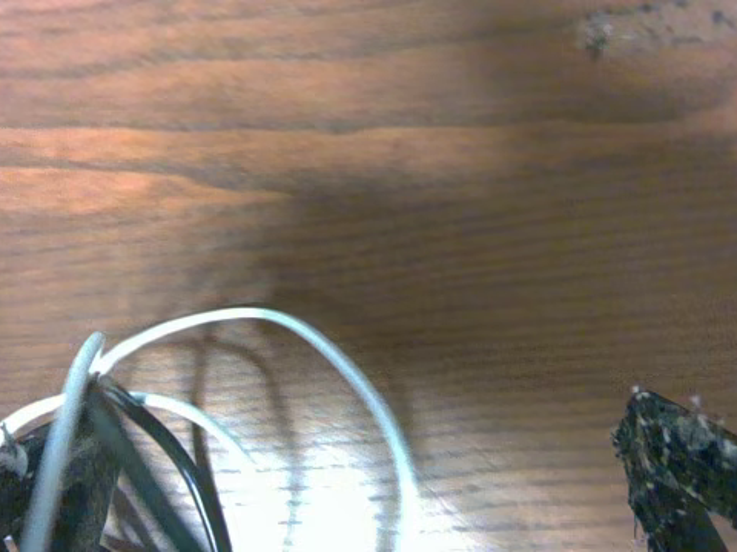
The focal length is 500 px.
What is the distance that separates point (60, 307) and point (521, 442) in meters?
0.151

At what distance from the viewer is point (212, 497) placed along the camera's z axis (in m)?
0.149

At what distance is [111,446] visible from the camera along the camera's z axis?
0.086 meters

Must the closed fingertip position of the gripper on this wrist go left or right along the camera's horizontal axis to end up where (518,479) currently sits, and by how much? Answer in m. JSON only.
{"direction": "right", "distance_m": 0.045}

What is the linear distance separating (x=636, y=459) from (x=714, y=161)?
11.0cm

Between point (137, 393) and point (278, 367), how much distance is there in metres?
0.046

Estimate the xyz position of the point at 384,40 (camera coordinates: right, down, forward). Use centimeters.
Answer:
(0.5, -7.8, 16.5)

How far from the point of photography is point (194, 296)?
15.8cm

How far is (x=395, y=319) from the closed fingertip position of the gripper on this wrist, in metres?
0.062

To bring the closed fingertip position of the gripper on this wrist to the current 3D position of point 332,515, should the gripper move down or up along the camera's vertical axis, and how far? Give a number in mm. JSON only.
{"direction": "down", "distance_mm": 36}

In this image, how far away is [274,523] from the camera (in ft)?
0.483

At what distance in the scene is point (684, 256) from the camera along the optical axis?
14.9cm

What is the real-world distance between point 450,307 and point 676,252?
69mm

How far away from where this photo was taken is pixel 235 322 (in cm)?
15.6

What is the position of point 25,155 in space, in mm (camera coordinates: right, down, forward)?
(-118, -42, 168)

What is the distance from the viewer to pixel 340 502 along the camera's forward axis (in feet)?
0.481

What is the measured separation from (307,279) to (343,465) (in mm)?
57

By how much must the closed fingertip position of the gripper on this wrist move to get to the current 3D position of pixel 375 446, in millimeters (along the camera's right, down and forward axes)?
(4, 16, 53)

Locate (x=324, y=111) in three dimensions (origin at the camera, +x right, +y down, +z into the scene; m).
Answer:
(-0.014, -0.054, 0.163)

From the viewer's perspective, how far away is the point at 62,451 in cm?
7.3

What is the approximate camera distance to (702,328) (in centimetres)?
14.6

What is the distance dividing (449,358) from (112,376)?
10.6 centimetres
